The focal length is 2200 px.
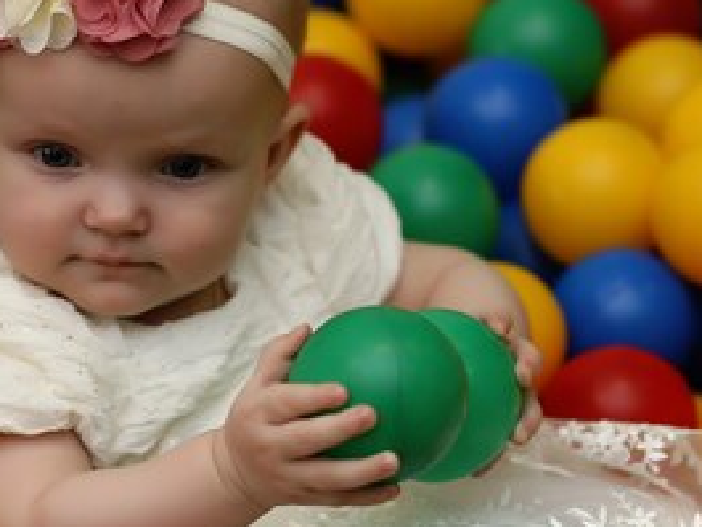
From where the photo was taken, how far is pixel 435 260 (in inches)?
87.6

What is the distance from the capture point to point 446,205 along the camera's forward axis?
2401 millimetres

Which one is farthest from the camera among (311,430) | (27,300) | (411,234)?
(411,234)

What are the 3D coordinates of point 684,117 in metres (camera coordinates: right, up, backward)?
(0.38, 0.16, -2.52)

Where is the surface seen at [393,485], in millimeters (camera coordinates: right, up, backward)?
(32, -169, -1667)

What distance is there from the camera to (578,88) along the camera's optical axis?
2.69 m

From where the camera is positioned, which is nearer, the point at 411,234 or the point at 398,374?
the point at 398,374

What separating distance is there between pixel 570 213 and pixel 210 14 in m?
0.74

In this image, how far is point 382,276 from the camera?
2.17 meters

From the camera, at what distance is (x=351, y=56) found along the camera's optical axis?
8.75ft

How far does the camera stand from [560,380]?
2.23m

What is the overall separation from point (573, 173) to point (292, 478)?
90cm

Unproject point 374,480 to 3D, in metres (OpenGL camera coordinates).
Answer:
(0.02, -0.16, -1.62)

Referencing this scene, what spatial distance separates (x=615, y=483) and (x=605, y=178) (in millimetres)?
528

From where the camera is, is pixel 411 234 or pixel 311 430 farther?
pixel 411 234

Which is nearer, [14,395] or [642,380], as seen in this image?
[14,395]

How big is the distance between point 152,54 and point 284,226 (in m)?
0.36

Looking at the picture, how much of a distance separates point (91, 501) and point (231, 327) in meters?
0.27

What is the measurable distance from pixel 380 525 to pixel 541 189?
679 mm

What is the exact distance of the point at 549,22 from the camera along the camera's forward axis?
2.65m

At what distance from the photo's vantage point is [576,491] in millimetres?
1966

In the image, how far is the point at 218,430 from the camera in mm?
1737

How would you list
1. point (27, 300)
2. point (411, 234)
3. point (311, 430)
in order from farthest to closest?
point (411, 234)
point (27, 300)
point (311, 430)
